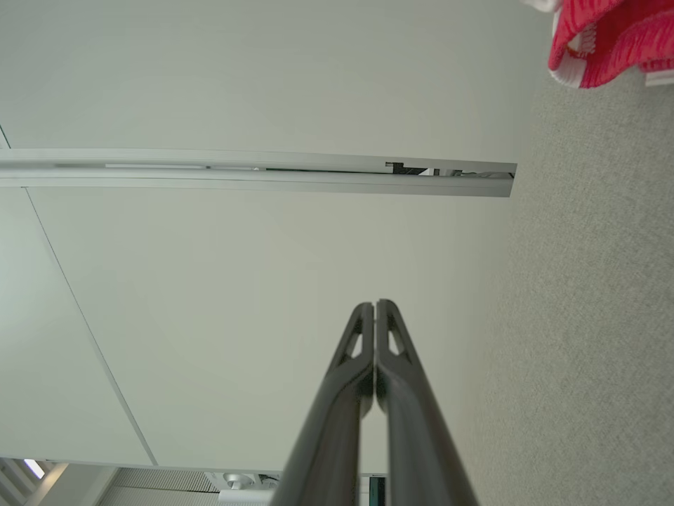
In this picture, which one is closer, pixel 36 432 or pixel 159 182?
pixel 159 182

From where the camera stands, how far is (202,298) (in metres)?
0.828

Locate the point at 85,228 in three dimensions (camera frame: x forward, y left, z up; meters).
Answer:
(0.785, 0.531, 0.051)

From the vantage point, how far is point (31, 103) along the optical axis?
2.302 feet

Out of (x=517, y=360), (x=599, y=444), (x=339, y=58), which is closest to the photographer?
(x=599, y=444)

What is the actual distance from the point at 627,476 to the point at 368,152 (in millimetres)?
607

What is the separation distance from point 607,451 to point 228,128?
71.0 cm

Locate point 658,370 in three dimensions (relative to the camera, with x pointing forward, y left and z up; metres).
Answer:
(0.146, -0.156, -0.057)

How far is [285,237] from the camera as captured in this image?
0.749 metres

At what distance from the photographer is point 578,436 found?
0.199 metres

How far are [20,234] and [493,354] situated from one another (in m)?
0.965

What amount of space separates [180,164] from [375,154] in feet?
1.243

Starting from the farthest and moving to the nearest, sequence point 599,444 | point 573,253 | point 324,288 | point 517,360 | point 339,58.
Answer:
point 324,288
point 339,58
point 517,360
point 573,253
point 599,444

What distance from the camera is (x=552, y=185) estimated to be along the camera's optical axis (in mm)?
274

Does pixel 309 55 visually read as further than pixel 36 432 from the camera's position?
No

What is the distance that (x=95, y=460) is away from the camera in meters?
1.074

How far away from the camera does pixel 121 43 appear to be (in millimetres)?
644

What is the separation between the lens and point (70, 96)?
688 mm

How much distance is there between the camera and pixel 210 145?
699mm

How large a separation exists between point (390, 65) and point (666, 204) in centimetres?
54.4

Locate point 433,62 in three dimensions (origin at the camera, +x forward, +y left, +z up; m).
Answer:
(0.594, -0.163, 0.322)

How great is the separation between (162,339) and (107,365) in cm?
19.5

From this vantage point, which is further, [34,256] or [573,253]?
[34,256]
